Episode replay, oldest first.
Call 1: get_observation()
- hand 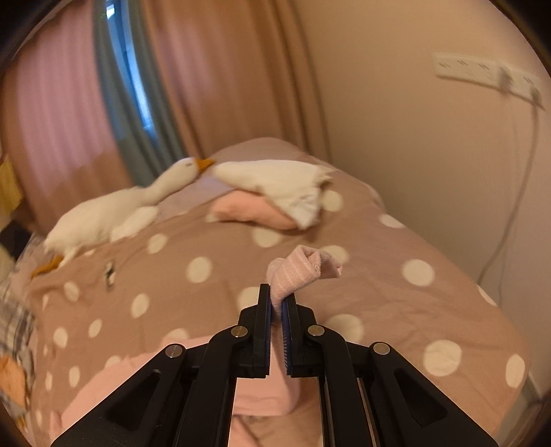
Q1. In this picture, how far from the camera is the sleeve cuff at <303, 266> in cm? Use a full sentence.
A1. The camera sees the sleeve cuff at <303, 266> at a depth of 11.7 centimetres.

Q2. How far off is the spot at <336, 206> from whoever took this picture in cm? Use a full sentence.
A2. Along the camera's viewing axis, the spot at <336, 206> is 56.7 centimetres out.

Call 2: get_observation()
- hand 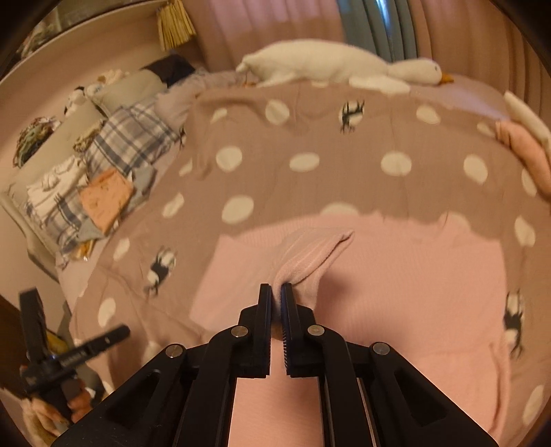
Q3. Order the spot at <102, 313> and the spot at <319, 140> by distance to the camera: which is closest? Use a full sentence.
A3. Of the spot at <102, 313> and the spot at <319, 140>, the camera is closer to the spot at <102, 313>.

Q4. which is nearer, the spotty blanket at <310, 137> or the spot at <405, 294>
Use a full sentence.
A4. Looking at the spotty blanket at <310, 137> and the spot at <405, 294>, the camera sits closer to the spot at <405, 294>.

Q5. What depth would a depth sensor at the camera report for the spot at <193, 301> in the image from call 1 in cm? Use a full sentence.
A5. The camera sees the spot at <193, 301> in the image from call 1 at a depth of 45.2 centimetres.

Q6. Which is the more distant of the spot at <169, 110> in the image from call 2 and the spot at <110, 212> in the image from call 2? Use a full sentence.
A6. Measured from the camera, the farther of the spot at <169, 110> in the image from call 2 and the spot at <110, 212> in the image from call 2 is the spot at <169, 110> in the image from call 2.

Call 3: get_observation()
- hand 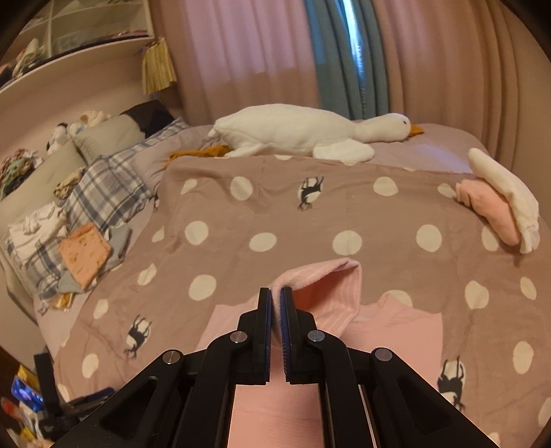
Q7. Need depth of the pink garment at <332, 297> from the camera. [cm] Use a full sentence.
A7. The distance between the lens and the pink garment at <332, 297> is 15.1 centimetres.

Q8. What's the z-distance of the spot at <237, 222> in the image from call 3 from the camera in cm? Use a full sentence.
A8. From the lens, the spot at <237, 222> in the image from call 3 is about 59.9 centimetres away.

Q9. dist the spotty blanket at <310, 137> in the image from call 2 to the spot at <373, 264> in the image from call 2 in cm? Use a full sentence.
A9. As the crow flies, the spotty blanket at <310, 137> in the image from call 2 to the spot at <373, 264> in the image from call 2 is 36.4 centimetres.

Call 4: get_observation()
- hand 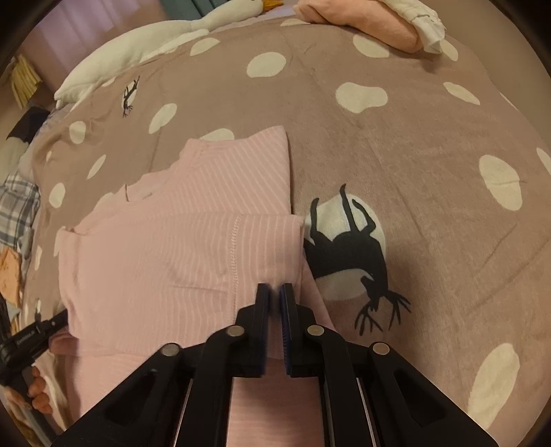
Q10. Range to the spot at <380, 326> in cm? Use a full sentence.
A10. Measured from the camera, the spot at <380, 326> is 11.0 centimetres away.

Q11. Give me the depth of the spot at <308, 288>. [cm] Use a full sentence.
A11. The z-distance from the camera to the spot at <308, 288> is 12.7 centimetres.

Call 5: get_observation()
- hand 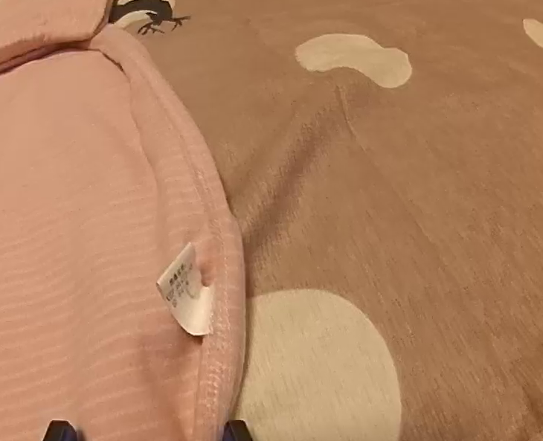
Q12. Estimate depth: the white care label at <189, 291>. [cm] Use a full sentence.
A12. The estimated depth of the white care label at <189, 291> from the camera is 12.7 centimetres.

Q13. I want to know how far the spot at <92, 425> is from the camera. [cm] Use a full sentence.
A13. The spot at <92, 425> lies at roughly 10.6 centimetres from the camera.

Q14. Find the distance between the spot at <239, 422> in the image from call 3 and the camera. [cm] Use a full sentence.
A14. Measured from the camera, the spot at <239, 422> in the image from call 3 is 21.5 centimetres away.

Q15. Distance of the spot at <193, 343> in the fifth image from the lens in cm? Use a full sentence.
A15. The camera's distance to the spot at <193, 343> in the fifth image comes out to 12.2 centimetres.

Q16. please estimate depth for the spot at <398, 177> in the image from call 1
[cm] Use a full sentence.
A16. The spot at <398, 177> in the image from call 1 lies at roughly 91.1 centimetres from the camera.

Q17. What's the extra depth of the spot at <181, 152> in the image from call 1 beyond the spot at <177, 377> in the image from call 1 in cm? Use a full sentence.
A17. The front-to-back separation from the spot at <177, 377> in the image from call 1 back to the spot at <181, 152> in the image from call 1 is 106.0 centimetres.

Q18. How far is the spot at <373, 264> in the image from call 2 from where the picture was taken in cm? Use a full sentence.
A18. The spot at <373, 264> in the image from call 2 has a depth from the camera of 26.2 centimetres.

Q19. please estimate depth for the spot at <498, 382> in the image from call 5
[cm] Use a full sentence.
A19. The distance between the lens and the spot at <498, 382> in the image from call 5 is 12.3 centimetres.

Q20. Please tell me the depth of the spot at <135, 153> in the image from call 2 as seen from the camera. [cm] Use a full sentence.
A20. In camera coordinates, the spot at <135, 153> in the image from call 2 has a depth of 67.6 centimetres.

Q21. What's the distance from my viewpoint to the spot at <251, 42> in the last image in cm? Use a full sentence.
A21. The spot at <251, 42> in the last image appears at a camera distance of 26.2 centimetres.

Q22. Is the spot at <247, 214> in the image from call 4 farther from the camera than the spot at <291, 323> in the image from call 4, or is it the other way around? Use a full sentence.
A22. Seen from the camera, of the spot at <247, 214> in the image from call 4 and the spot at <291, 323> in the image from call 4 the further one is the spot at <247, 214> in the image from call 4.

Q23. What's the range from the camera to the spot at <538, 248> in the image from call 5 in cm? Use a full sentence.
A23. The camera sees the spot at <538, 248> in the image from call 5 at a depth of 15.5 centimetres.

